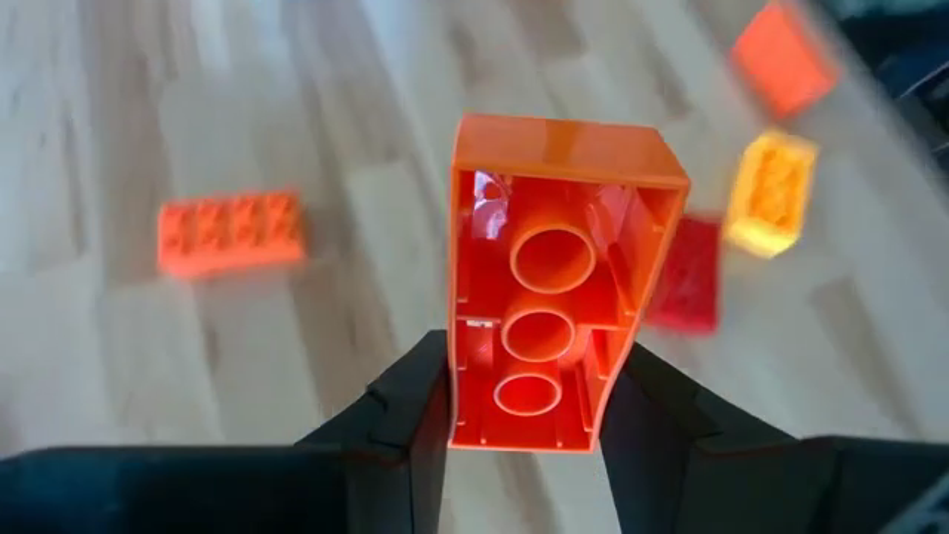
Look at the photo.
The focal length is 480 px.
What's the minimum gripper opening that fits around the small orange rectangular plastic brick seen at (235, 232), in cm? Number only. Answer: 3.5
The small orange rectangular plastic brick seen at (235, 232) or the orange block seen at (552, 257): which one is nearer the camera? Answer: orange block
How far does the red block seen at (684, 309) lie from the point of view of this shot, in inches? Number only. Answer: 9.5
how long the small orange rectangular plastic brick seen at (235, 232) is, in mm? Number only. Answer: 65
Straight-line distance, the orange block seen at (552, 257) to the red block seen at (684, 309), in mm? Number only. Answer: 188
